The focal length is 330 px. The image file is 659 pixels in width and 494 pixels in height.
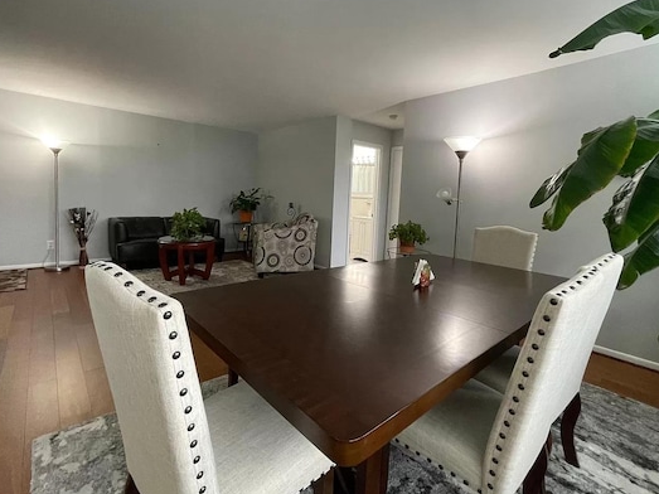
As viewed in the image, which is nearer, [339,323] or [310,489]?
[339,323]

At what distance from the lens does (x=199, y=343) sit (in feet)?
8.76

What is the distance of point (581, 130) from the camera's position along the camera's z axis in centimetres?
270

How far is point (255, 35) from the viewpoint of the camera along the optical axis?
8.06ft

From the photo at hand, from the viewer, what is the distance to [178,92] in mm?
3999

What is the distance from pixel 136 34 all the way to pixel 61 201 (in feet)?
11.5

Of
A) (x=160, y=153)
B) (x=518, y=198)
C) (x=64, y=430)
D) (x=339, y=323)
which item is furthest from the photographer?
(x=160, y=153)

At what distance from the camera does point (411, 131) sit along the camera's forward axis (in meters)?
4.01

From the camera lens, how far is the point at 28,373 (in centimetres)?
223

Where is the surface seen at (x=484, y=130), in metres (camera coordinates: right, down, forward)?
(1.60, -1.20, 3.32)

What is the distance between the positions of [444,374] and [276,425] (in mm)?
537

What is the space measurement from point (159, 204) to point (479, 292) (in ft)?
18.3

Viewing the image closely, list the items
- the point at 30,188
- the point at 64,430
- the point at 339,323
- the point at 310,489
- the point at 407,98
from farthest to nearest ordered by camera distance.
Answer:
the point at 30,188
the point at 407,98
the point at 64,430
the point at 310,489
the point at 339,323

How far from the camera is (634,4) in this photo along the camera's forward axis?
113 cm

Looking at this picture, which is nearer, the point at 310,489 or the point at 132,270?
the point at 310,489

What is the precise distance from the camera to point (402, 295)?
1556 mm

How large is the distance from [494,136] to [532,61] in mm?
736

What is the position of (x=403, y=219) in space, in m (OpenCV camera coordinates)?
(0.94, -0.35, 4.16)

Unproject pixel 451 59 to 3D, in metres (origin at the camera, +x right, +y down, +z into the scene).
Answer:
(1.03, -1.58, 2.69)

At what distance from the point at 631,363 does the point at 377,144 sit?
4197 millimetres

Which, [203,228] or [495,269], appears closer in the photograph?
[495,269]

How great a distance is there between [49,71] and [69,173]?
1.83 meters

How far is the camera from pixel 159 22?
7.59 ft
